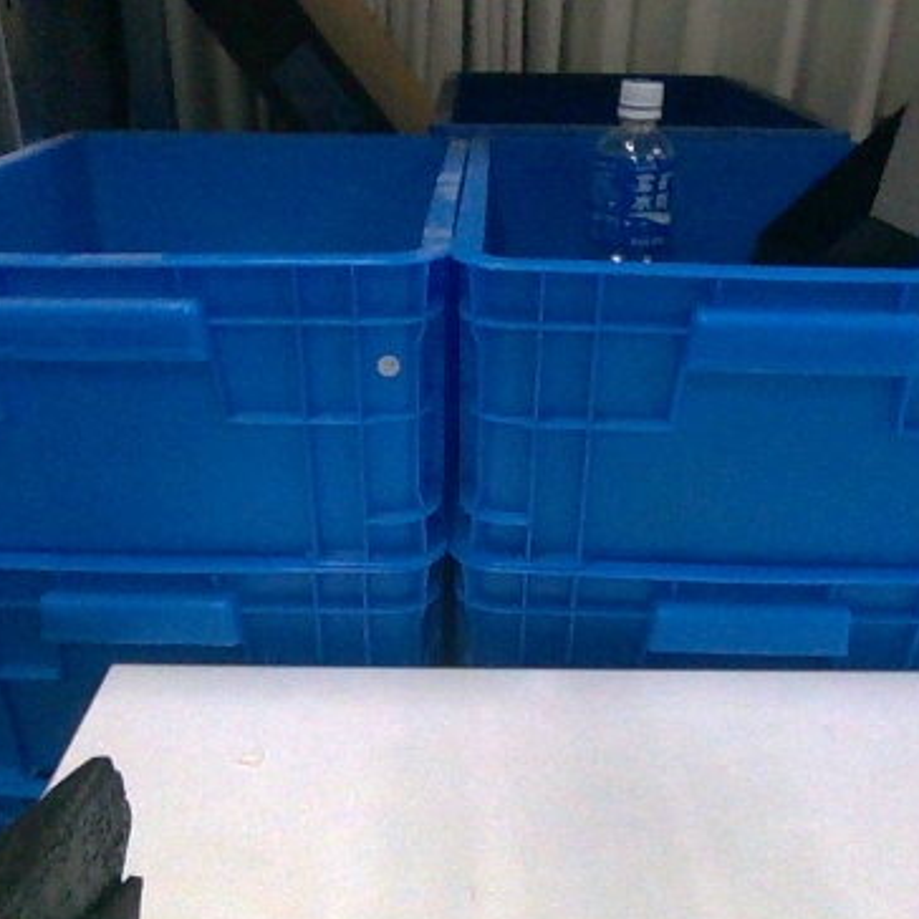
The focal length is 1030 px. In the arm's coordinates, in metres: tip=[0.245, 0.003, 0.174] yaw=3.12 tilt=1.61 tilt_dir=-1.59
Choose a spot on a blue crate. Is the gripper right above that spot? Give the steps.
Blue crate: pixel (94, 342)
Spot straight below the gripper: below the image
Error right in the image ≈ -0.175 m
Error up in the image ≈ 0.367 m
Image right, in the arm's axes = (cos(yaw), sin(yaw)) = (cos(3.12), sin(3.12)) = (-1.000, 0.022)
Image up, in the arm's axes = (-sin(yaw), cos(yaw)) = (-0.022, -1.000)
Move = error right * image right + error up * image up = -0.175 * (-1.000, 0.022) + 0.367 * (-0.022, -1.000) = (0.167, -0.371) m
Goal = tip + move = (0.245, 0.003) + (0.167, -0.371) = (0.412, -0.368) m
Distance to move = sqrt(0.167^2 + (-0.371)^2) = 0.407 m
Lined up (within 0.02 m)? 0.407 >= 0.02, so no
